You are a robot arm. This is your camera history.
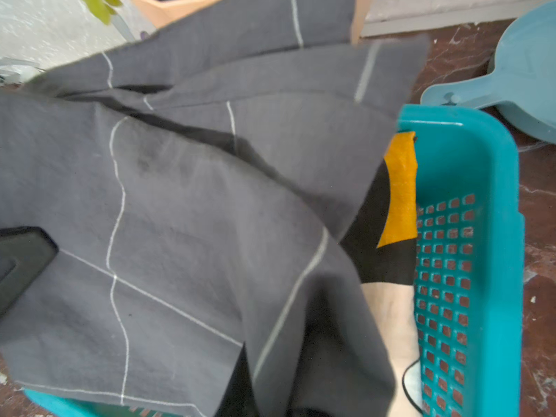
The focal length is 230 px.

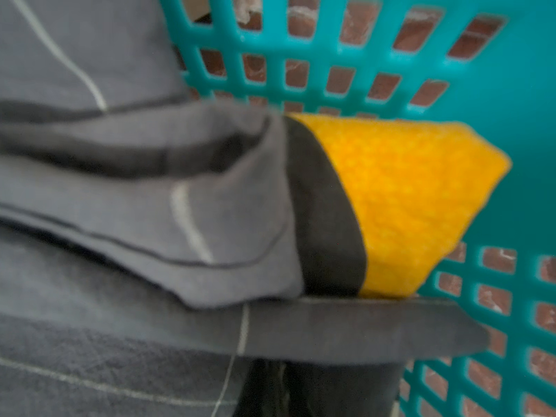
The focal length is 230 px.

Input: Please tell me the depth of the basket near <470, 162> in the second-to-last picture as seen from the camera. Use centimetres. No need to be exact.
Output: 16 cm
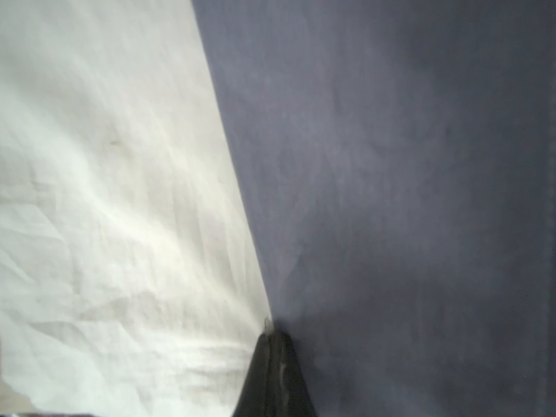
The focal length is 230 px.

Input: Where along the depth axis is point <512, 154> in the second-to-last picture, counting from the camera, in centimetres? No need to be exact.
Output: 7 cm
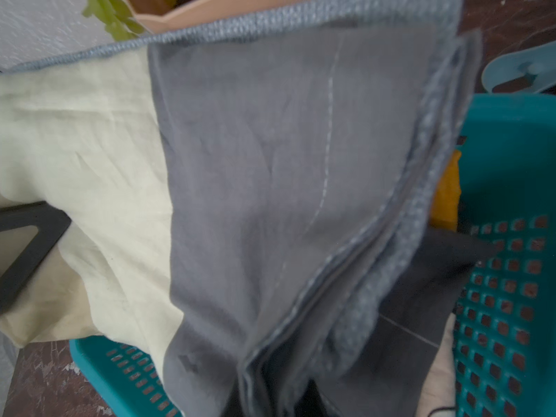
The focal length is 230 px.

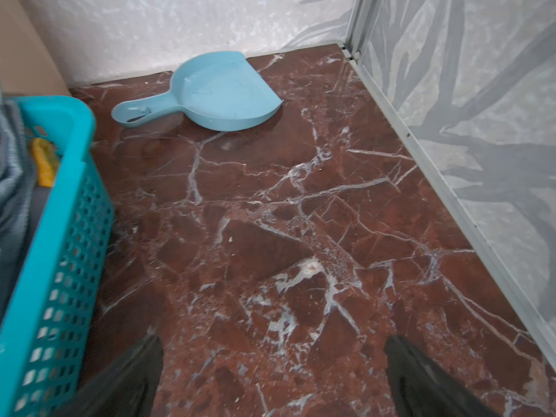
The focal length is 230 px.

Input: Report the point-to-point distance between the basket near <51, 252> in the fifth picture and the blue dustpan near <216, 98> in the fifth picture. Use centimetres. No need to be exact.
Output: 27 cm
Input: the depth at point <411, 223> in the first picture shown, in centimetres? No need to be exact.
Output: 17 cm
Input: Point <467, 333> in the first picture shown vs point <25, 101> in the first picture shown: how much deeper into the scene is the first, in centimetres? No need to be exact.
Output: 4 cm
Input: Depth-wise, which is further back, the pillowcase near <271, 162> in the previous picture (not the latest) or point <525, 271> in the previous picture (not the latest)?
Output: point <525, 271> in the previous picture (not the latest)
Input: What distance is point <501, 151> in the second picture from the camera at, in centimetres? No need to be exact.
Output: 7 cm
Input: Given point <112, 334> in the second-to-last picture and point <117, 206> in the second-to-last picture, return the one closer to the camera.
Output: point <117, 206> in the second-to-last picture
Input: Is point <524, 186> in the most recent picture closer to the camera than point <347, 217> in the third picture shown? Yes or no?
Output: no
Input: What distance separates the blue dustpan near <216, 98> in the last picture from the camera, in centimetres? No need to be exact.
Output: 33 cm
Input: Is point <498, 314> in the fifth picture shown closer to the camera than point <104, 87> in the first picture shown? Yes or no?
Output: no
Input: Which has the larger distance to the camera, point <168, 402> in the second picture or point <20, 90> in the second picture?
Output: point <168, 402> in the second picture
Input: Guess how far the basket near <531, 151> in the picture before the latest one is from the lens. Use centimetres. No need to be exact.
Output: 13 cm
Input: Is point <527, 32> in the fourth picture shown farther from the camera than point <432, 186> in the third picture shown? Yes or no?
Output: yes
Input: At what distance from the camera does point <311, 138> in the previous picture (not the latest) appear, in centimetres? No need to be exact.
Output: 7 cm
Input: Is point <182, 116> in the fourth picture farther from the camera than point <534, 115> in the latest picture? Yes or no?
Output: no
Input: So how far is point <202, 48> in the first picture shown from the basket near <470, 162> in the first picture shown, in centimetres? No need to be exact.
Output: 18 cm
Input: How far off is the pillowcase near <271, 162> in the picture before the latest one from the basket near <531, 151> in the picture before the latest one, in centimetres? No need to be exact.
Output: 15 cm
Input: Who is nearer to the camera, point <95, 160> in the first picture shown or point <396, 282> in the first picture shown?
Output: point <95, 160> in the first picture shown
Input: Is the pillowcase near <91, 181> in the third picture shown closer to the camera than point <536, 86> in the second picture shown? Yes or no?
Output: no
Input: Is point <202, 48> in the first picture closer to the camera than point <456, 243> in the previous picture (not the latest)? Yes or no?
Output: yes
